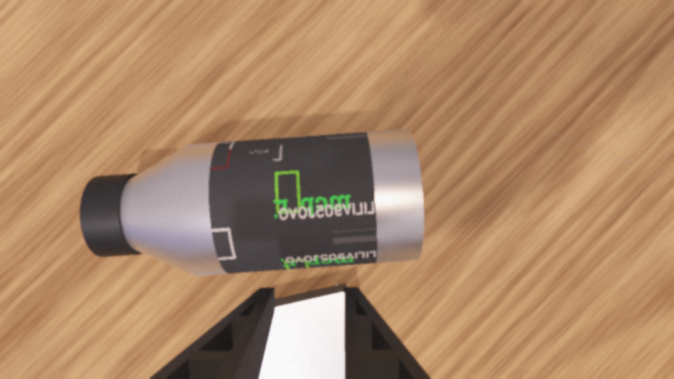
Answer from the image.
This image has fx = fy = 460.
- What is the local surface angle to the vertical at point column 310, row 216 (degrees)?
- 79°.
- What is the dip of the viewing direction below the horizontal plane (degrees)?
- 89°.
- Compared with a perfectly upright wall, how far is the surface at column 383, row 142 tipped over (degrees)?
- 41°.
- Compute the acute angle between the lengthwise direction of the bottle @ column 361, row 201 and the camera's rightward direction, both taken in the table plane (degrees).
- 4°.
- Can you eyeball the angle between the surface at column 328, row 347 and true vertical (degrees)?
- 90°.
